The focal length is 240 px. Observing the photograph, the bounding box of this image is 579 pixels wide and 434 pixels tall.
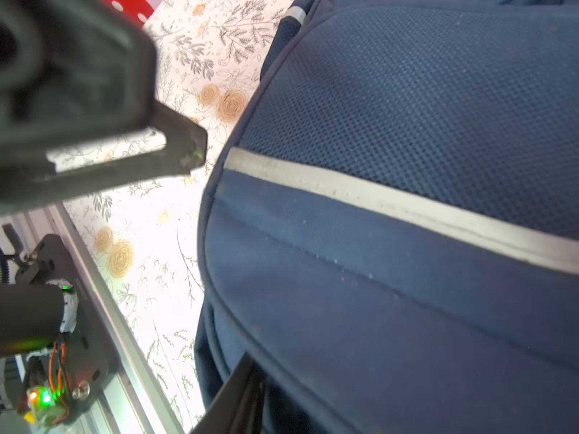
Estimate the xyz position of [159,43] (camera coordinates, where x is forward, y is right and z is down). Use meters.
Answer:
(0.355, -0.184, -0.232)

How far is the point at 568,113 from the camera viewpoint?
0.065m

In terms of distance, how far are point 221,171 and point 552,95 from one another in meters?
0.117

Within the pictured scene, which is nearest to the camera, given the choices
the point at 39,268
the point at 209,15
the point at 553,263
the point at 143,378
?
the point at 553,263

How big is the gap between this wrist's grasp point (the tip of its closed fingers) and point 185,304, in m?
0.181

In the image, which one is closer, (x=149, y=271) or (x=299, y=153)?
(x=299, y=153)

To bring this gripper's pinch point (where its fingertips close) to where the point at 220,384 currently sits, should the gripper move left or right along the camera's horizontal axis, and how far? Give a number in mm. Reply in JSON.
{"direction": "left", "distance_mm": 36}

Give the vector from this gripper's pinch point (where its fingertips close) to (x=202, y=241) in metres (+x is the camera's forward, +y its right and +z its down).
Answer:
(0.001, -0.039, -0.039)

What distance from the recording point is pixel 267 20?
0.942 feet

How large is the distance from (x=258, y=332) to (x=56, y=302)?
0.300 meters

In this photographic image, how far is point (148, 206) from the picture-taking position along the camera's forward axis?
289mm

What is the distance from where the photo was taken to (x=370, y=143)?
3.19 inches

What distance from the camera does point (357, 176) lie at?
0.079 metres

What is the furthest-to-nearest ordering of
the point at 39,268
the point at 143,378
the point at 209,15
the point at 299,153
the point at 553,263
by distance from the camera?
the point at 209,15 > the point at 39,268 > the point at 143,378 > the point at 299,153 > the point at 553,263

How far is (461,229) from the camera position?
2.59 inches

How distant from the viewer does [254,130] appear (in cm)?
10.6

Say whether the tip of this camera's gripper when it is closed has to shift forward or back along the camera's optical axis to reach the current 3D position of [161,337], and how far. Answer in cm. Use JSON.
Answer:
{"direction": "forward", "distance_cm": 14.8}

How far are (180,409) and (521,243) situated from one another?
10.49 inches

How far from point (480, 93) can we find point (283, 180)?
7.1 cm

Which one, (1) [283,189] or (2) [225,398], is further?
(1) [283,189]

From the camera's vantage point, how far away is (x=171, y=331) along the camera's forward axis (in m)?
0.241

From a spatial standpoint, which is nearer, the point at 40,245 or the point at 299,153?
the point at 299,153

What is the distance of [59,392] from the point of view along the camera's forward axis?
0.803ft

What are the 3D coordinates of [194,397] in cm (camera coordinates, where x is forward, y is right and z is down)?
(21.7, -7.9, 14.3)

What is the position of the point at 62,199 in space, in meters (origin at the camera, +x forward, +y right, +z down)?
(0.094, -0.082, -0.006)

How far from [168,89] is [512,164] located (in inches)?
14.45

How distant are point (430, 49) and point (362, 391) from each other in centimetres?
10.9
